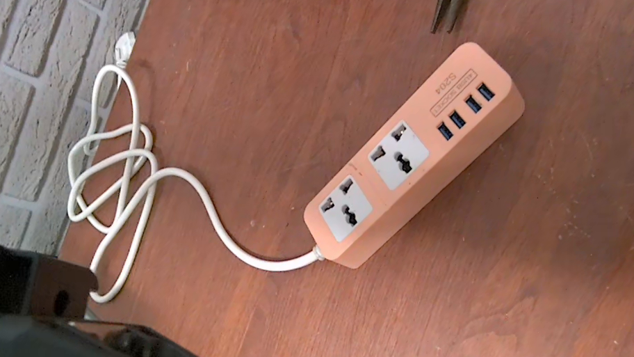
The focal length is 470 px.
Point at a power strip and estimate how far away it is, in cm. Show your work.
Pixel: (466, 104)
Edges: (320, 251), (502, 68)
Span in pixels = √((502 − 320)² + (251 − 68)²) = 258 px
Actual span ≈ 15.9 cm
Depth = focal length × actual span / span in pixels = 470 × 15.9 / 258 = 29.0 cm
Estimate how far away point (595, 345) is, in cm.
25.5
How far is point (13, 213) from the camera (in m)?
0.578
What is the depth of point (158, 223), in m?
0.500
